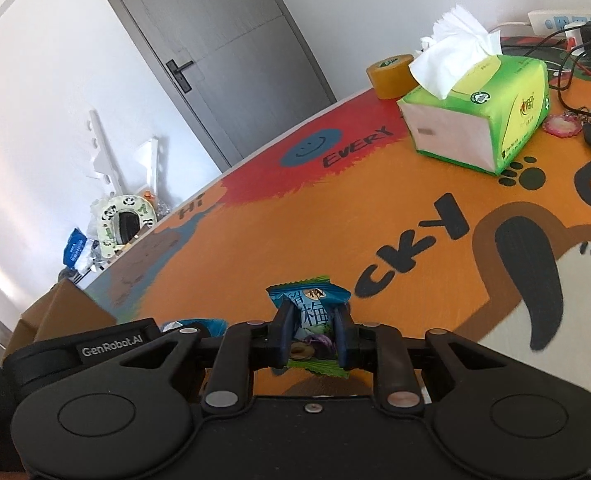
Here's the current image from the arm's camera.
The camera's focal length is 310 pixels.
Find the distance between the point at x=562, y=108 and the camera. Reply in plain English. The depth of the point at x=562, y=108 is 20cm.
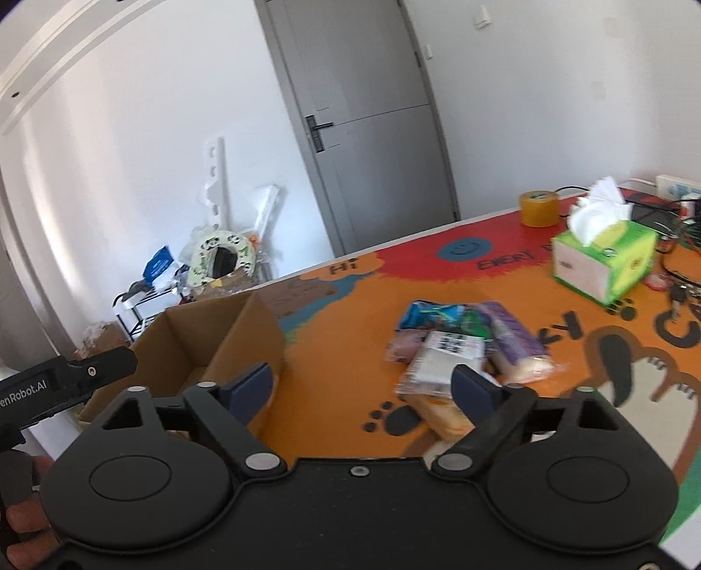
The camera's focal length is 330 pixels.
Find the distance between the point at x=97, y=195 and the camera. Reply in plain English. The depth of the point at x=97, y=195 is 164cm.
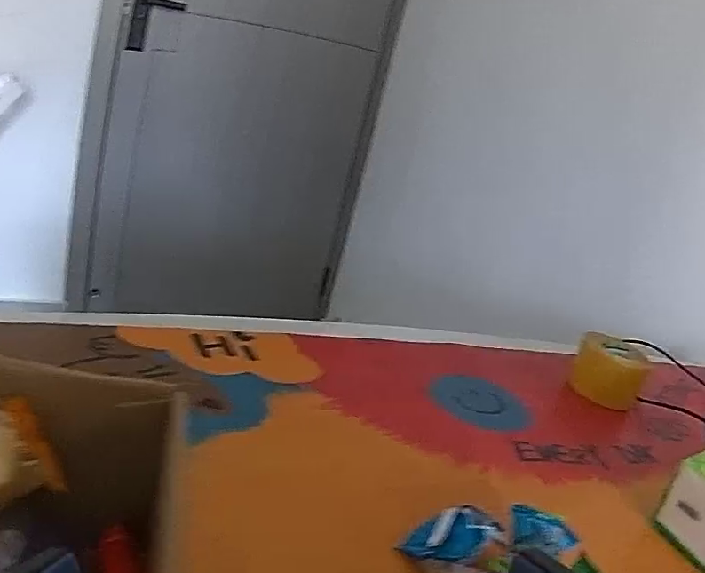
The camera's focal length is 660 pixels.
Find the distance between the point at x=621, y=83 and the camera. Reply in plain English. The depth of the point at x=621, y=83 is 110cm.
